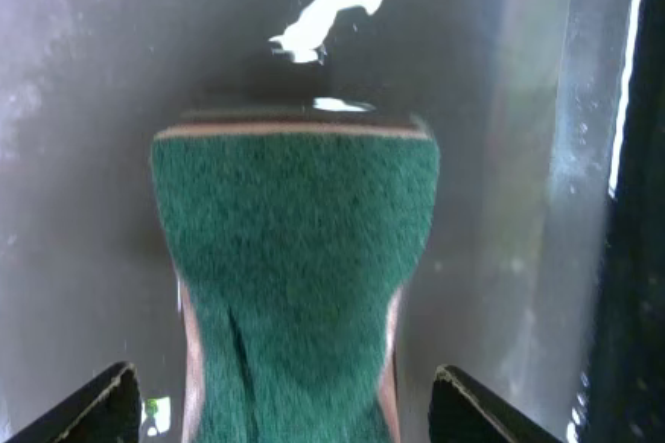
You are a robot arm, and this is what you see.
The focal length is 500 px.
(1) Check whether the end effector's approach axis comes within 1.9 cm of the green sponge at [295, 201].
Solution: no
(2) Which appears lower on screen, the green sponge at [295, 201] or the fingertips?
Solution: the fingertips
